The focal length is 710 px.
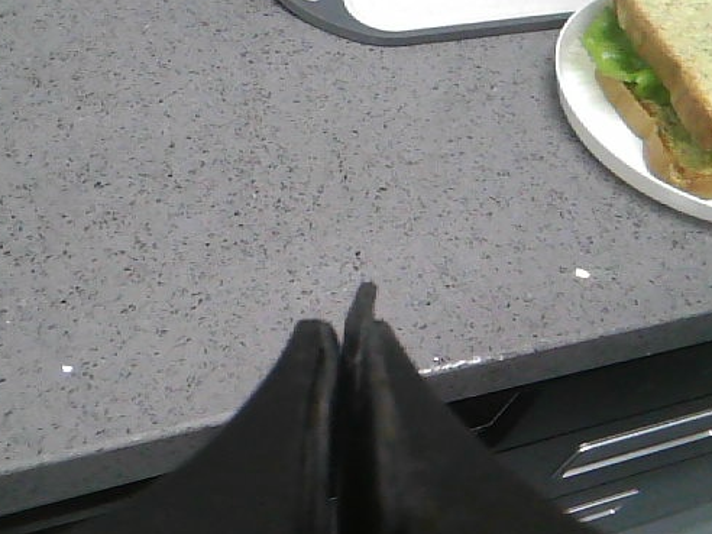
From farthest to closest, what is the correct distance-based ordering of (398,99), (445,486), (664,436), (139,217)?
(664,436)
(398,99)
(139,217)
(445,486)

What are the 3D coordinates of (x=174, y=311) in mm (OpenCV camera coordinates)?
(-77, 19, 303)

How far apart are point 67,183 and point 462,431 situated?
11.81 inches

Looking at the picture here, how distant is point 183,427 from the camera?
10.92 inches

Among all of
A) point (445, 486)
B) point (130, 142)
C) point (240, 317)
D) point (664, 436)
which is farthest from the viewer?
point (664, 436)

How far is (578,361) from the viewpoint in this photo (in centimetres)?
33.0

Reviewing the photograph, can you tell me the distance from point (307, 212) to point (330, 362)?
23.6cm

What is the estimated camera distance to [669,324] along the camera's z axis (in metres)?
0.327

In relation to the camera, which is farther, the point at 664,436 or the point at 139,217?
the point at 664,436

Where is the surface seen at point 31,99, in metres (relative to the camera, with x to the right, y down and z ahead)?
(-0.168, -0.087, 0.363)

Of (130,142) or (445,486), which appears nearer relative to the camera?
(445,486)

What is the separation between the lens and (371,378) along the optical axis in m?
0.097

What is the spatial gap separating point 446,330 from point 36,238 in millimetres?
186

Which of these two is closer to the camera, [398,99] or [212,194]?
[212,194]

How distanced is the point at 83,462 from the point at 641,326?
0.238 m

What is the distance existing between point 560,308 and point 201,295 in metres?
0.159

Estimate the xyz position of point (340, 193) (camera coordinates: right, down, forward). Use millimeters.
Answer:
(-7, -36, 346)

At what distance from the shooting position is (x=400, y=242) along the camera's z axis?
33.3 centimetres

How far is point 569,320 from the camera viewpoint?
0.318m

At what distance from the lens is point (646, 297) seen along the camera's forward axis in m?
0.328

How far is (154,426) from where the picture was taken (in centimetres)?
27.6

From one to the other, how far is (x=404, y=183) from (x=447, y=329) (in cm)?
8.3

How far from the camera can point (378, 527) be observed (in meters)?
0.075
